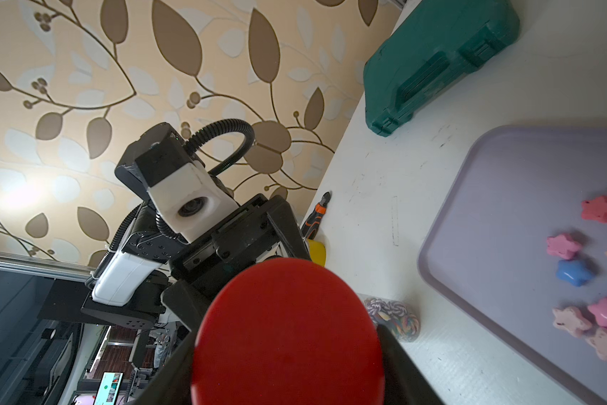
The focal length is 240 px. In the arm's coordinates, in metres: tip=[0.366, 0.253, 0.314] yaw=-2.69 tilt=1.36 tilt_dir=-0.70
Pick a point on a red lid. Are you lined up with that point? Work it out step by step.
Red lid: at (287, 341)
Spot straight below the gripper: (280, 343)
Gap right in the picture: about 0.011 m
Gap up in the picture: about -0.001 m
Picture right, in the arm's axes = (cos(yaw), sin(yaw)) = (cos(-2.69), sin(-2.69)) = (-0.900, -0.436)
Picture up, in the arm's axes = (-sin(yaw), cos(yaw)) = (0.436, -0.900)
Move = gap right * picture right + gap up * picture up = 0.011 * (-0.900, -0.436) + (-0.001) * (0.436, -0.900) = (-0.010, -0.004) m
Goal = tip + move = (0.366, 0.253) + (-0.010, -0.004) = (0.356, 0.249) m
Length of the move = sqrt((-0.010)^2 + (-0.004)^2) = 0.011 m
Lined up (within 0.02 m)? 0.011 < 0.02, so yes
